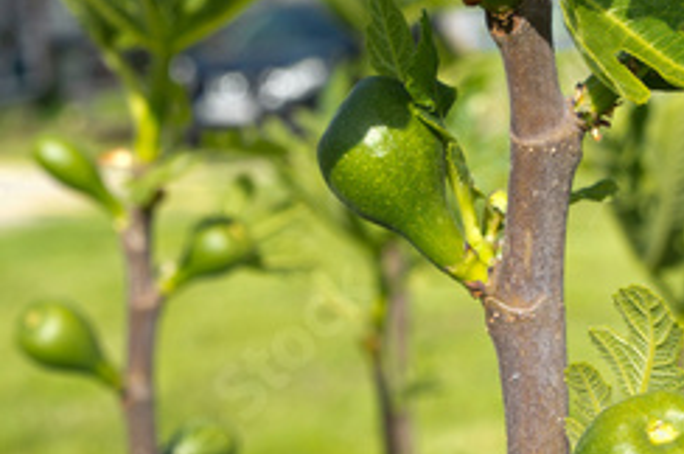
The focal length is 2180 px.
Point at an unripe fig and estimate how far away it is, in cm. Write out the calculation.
Location: (393, 172)
Edges: (349, 96), (463, 278)
Size in the image = √((463 − 349)² + (278 − 96)²) = 215 px
Physical size ≈ 5.5 cm
Depth = focal length × physical size / size in the image = 2180 × 5.5 / 215 = 55.8 cm
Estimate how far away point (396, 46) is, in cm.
56.5
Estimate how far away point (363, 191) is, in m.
0.556
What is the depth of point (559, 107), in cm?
55.1
